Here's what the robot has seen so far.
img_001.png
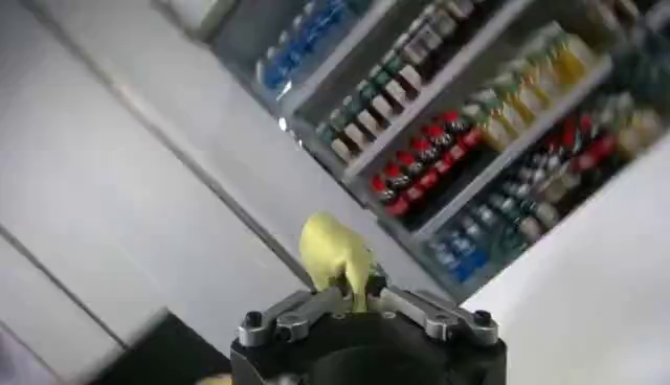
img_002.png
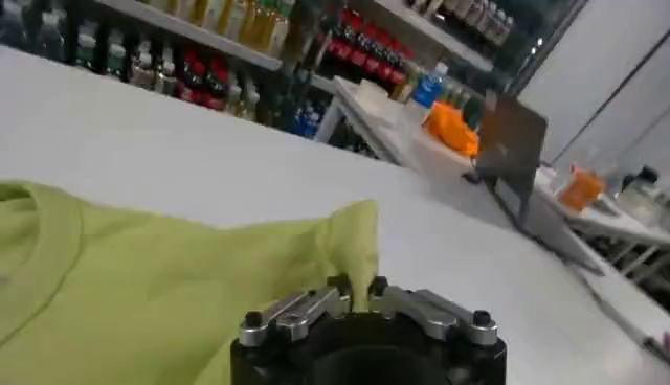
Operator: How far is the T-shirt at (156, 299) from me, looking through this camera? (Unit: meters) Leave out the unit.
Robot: 0.23
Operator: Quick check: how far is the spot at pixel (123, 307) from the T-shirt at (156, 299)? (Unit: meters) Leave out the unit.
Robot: 0.02
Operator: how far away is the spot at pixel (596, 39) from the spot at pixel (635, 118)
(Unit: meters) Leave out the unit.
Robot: 1.31
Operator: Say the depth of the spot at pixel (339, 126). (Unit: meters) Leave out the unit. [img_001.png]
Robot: 1.35
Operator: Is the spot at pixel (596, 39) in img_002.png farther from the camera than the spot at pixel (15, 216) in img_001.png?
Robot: yes
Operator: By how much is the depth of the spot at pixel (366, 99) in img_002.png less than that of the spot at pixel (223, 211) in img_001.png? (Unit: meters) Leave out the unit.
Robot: 0.94
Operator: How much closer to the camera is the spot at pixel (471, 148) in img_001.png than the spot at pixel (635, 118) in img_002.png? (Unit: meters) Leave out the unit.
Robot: 2.13
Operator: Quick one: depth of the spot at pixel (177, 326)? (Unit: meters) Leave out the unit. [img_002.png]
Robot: 0.22
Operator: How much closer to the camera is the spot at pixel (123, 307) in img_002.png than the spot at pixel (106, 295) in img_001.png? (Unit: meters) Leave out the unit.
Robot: 1.93
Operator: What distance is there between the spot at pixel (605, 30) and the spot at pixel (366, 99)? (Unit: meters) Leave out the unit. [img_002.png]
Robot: 2.67
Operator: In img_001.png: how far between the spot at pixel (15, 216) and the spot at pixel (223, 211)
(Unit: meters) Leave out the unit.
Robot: 1.29
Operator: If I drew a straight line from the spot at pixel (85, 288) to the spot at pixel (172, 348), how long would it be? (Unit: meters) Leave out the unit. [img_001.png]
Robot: 1.11
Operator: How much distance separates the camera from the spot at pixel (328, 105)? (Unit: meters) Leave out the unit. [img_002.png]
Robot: 1.46
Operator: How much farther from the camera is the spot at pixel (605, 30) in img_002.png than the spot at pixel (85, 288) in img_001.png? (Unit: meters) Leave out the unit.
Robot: 0.48
